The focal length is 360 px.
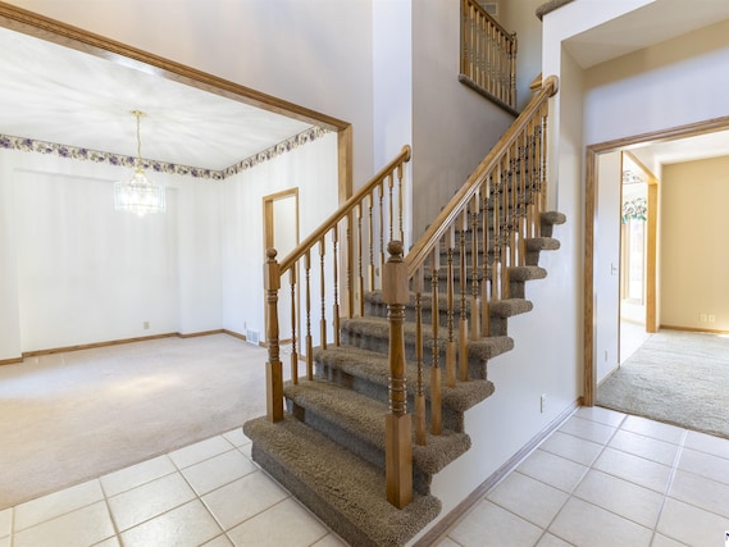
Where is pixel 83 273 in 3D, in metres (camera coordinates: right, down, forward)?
(-3.87, 0.00, 5.05)

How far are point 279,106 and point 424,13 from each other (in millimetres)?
1599

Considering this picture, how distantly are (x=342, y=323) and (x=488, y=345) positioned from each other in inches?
46.4

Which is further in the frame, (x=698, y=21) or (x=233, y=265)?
(x=233, y=265)

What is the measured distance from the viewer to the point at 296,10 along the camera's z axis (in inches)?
104

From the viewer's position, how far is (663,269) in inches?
223

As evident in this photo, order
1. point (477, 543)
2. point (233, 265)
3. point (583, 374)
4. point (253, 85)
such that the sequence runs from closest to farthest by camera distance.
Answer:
point (477, 543), point (253, 85), point (583, 374), point (233, 265)

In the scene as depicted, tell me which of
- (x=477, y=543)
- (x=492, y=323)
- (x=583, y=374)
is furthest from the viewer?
(x=583, y=374)

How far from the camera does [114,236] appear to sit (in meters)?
5.26

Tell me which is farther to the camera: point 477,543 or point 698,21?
point 698,21

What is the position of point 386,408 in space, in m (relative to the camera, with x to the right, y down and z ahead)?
(0.12, 0.73, 1.92)

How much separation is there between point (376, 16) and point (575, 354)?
3361mm

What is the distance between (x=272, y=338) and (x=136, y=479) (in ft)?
3.51

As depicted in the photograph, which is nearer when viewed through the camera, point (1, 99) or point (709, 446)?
point (709, 446)

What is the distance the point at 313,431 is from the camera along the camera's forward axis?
6.91 feet

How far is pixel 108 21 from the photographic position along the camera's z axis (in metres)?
1.87

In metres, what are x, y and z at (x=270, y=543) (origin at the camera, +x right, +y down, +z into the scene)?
(-0.41, 1.20, 1.59)

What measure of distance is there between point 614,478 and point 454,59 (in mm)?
3520

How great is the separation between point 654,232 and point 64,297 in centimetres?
870

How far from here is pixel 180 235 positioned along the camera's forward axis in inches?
227

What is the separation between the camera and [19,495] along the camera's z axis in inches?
77.6

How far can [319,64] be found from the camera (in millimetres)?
2774

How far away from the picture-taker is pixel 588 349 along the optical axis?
2.84 m
